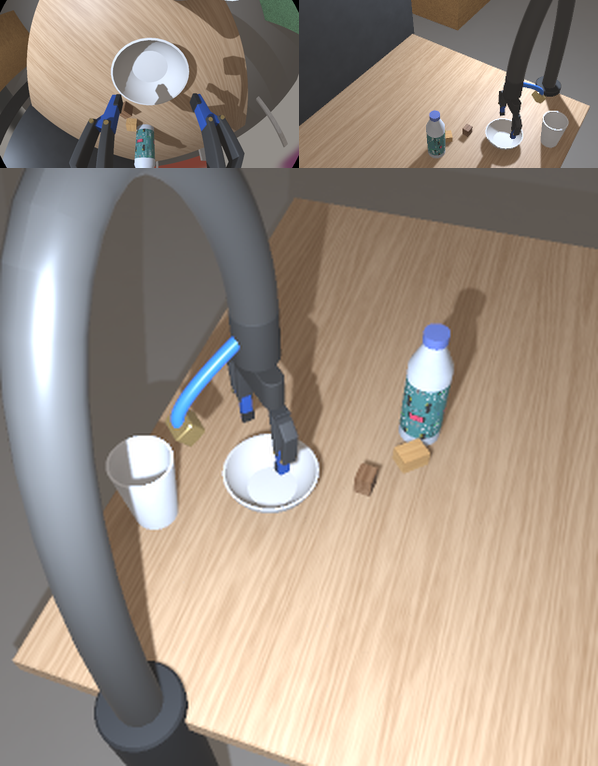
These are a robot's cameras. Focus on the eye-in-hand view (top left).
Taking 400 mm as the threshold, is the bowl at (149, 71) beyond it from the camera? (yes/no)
No
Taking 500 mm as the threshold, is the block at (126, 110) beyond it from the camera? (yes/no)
No
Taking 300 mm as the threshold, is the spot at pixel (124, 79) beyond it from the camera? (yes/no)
No
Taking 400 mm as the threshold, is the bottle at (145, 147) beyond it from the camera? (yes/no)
No
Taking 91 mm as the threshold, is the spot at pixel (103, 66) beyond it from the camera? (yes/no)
Yes
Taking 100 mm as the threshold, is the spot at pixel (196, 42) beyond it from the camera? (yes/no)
Yes
